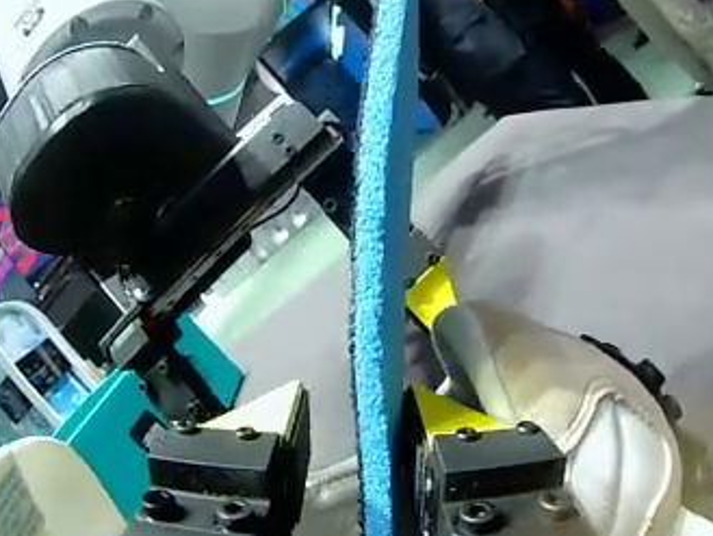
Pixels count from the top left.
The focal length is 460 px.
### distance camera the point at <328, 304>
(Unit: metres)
0.697

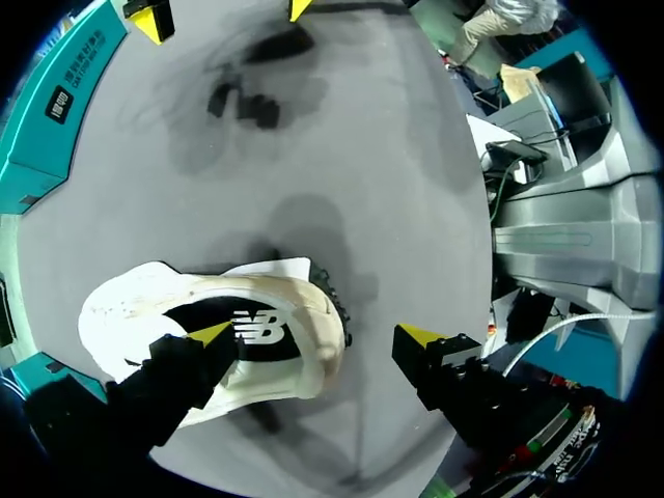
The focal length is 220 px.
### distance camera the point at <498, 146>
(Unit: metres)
0.490

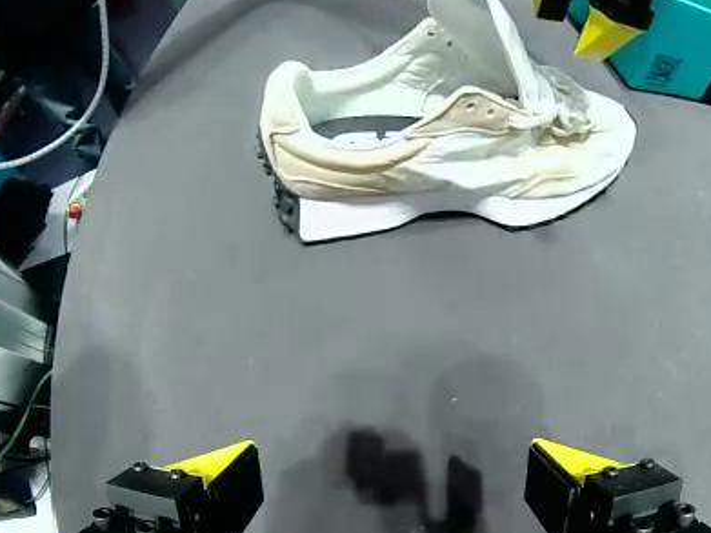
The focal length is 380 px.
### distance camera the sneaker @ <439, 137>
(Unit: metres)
0.216

